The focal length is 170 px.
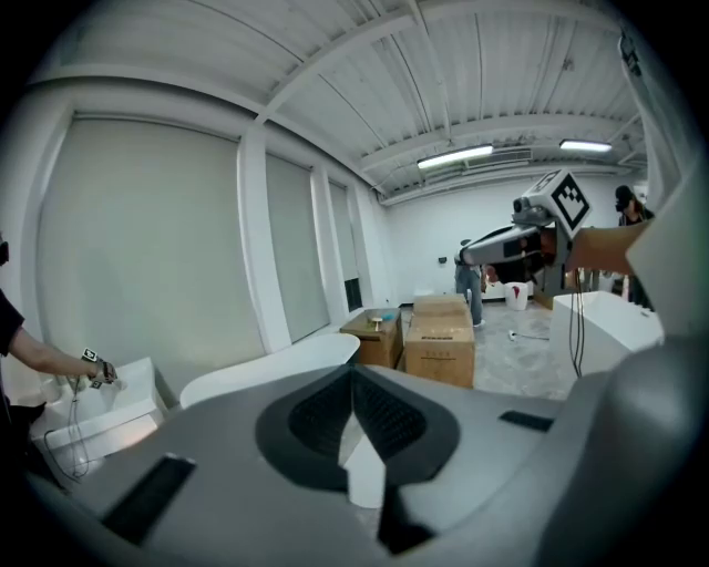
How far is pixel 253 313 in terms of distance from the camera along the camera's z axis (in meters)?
1.240

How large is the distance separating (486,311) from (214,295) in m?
3.655

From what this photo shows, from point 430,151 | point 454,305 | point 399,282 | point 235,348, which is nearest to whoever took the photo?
point 235,348

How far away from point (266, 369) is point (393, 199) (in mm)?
3652

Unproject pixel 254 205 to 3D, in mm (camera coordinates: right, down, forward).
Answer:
(-788, -623, 1159)

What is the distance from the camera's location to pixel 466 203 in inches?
109.20

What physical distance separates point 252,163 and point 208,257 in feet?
2.851

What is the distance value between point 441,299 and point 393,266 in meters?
2.141

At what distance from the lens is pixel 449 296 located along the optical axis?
63.67 inches

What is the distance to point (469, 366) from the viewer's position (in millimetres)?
1044

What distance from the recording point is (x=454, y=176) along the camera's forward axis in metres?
2.585

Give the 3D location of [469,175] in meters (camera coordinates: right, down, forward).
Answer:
(2.134, -1.973, 2.384)

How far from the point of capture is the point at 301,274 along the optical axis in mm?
1730

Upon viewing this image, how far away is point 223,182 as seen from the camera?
3.410 feet

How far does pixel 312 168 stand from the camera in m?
1.910

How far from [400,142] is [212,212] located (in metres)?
2.483

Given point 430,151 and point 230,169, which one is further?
point 430,151

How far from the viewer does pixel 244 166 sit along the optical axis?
1072 millimetres

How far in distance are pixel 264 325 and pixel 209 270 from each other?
56.9 cm

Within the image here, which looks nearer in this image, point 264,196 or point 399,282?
point 264,196

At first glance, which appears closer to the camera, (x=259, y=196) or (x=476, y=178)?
(x=259, y=196)

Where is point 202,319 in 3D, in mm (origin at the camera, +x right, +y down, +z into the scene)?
(-1015, 248, 891)

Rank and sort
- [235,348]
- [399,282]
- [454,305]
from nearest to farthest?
[235,348] → [454,305] → [399,282]
